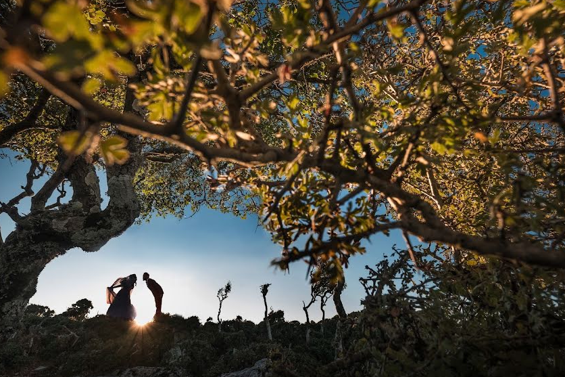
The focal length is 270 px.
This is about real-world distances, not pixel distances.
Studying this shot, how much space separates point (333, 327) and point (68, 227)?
16.4 m

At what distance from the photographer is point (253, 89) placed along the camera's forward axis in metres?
1.76

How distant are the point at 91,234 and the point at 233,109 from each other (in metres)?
7.32

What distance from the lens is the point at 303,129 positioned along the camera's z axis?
89.8 inches

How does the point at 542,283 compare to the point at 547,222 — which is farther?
the point at 542,283

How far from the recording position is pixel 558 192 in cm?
169

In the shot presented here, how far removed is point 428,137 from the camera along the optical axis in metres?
1.90

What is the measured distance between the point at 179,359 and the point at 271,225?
1110 cm

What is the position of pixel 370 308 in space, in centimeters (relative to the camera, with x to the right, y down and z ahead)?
(75, 102, 231)

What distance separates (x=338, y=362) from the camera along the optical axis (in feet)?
7.71

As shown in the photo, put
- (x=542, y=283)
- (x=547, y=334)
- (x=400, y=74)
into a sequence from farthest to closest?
(x=400, y=74) → (x=542, y=283) → (x=547, y=334)

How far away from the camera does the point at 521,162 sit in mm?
1620

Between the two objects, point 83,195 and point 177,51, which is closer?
point 177,51

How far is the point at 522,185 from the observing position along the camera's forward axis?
137 centimetres

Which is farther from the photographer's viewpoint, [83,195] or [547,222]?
[83,195]

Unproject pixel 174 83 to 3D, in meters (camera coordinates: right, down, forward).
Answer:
(-0.78, -0.76, 1.93)

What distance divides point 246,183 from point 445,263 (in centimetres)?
258

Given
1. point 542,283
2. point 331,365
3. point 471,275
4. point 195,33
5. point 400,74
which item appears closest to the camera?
point 195,33

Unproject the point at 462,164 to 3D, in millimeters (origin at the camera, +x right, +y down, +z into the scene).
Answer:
(3697, -506, 5481)

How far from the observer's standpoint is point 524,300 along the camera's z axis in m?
1.79

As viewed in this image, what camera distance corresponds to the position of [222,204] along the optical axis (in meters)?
13.2

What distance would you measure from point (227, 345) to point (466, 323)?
47.9 ft

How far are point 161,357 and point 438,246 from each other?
1206cm
